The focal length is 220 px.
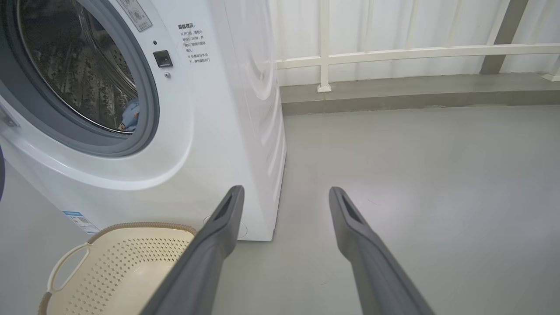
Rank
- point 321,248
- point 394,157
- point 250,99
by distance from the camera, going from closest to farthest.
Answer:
1. point 250,99
2. point 321,248
3. point 394,157

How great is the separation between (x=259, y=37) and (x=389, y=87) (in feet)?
2.772

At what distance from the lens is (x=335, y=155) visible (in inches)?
31.07

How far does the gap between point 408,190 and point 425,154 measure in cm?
20.6

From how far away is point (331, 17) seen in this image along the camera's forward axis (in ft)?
3.034

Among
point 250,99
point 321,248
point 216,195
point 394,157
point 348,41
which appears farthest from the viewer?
point 348,41

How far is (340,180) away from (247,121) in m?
0.426

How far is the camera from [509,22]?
84.0 centimetres

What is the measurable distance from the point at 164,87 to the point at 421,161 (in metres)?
0.759

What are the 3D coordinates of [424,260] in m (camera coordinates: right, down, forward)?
(0.309, 0.221, 0.445)

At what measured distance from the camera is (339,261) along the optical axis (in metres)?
0.469

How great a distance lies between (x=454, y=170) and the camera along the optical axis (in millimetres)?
642

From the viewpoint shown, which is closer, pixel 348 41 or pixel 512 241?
pixel 512 241

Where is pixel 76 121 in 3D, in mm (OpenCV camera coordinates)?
(-438, -76, 443)

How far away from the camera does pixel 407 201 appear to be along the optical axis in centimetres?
57.9

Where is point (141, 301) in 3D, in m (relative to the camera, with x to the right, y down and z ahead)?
(-0.313, 0.327, 0.467)

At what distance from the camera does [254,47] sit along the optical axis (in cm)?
40.0

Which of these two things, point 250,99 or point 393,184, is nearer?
point 250,99

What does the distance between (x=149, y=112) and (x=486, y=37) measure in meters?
1.345

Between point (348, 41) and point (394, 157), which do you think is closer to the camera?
point (394, 157)

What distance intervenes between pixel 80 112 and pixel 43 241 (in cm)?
52.0

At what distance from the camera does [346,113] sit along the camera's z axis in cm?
103.8

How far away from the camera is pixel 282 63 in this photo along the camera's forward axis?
100.3 centimetres
